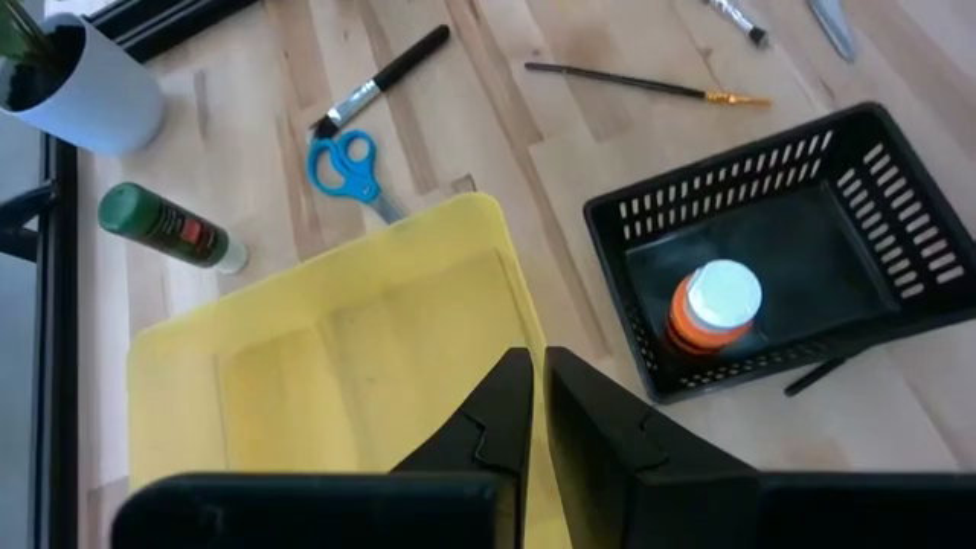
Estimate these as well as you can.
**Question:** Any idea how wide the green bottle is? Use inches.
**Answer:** Around 1.3 inches.

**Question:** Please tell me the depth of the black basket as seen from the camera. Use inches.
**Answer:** Around 11.2 inches.

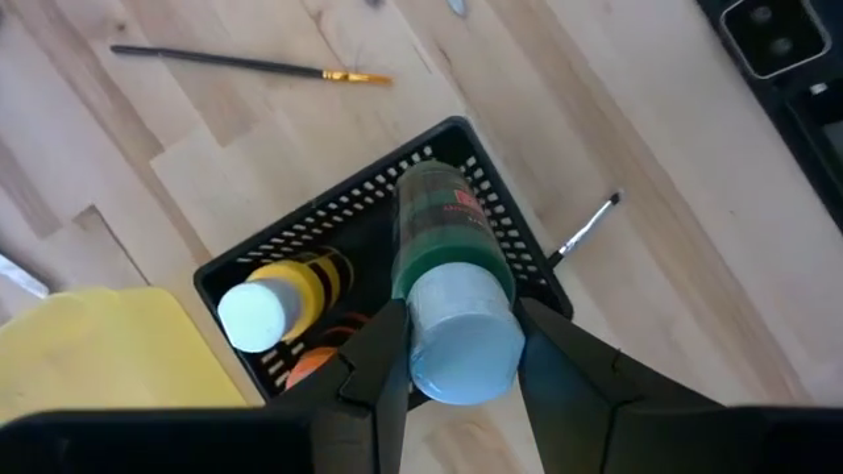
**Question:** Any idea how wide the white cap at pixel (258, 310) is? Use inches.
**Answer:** Around 1.2 inches.

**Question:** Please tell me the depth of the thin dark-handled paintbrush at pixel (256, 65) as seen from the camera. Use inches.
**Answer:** Around 9.8 inches.

